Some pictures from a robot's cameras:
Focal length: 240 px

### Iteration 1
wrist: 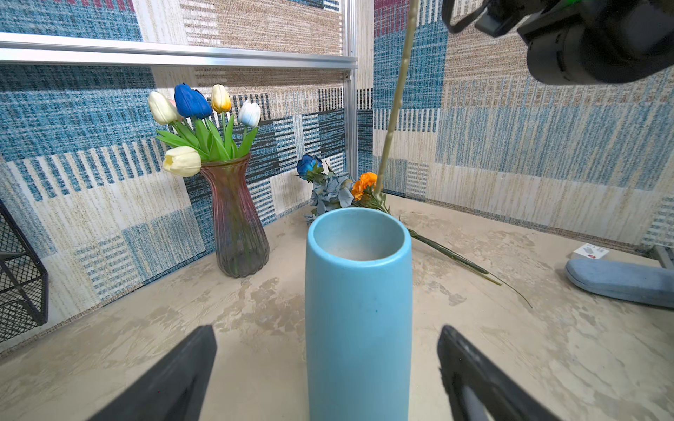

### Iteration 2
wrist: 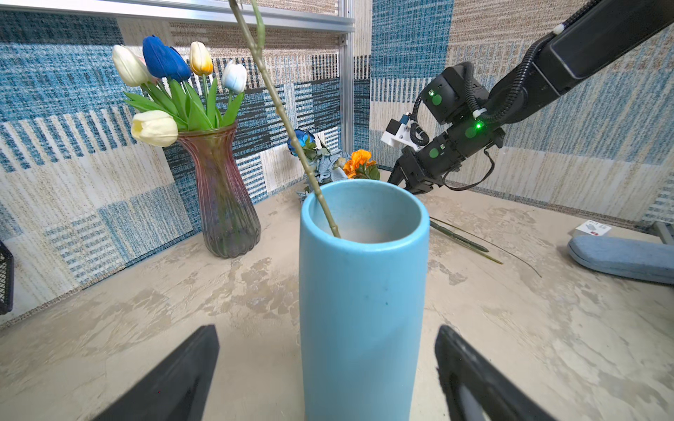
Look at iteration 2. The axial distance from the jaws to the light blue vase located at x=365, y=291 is 2 centimeters.
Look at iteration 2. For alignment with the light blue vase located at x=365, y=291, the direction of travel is right.
